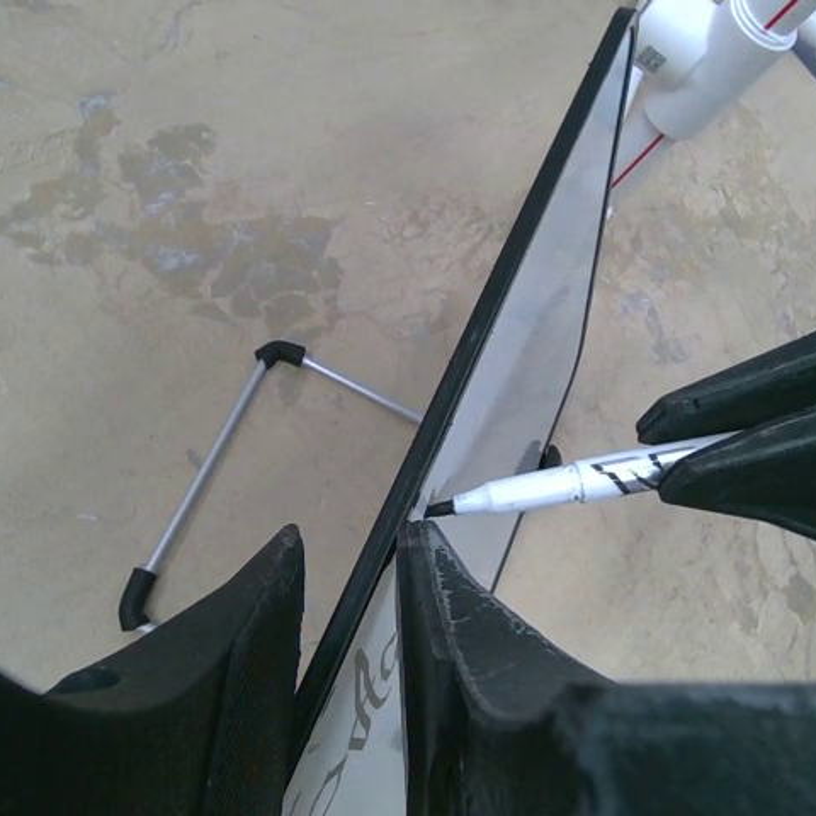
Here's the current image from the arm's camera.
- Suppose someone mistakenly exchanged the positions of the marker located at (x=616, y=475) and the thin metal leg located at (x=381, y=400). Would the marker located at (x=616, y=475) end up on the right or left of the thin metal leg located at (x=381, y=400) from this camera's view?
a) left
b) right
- a
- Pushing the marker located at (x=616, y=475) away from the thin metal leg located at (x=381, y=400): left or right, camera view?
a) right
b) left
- a
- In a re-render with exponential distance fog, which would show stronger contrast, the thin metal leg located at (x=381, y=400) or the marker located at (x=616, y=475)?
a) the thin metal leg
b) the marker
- b
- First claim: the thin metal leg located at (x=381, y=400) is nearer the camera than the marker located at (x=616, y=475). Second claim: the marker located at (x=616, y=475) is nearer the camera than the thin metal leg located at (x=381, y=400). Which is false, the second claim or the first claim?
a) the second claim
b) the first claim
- b
